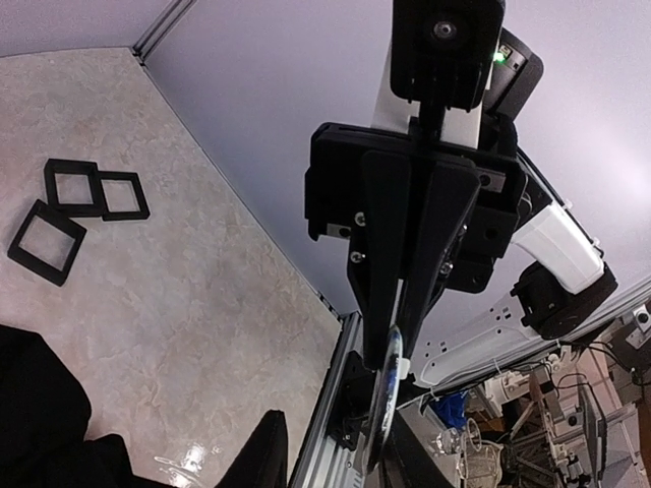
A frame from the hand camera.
1. What's the camera depth reading for the spot at (96, 176) (inches)?
14.7 inches.
2. Give a pixel on a disc, and its distance along the optical axis in inches.
(385, 391), 3.3 inches
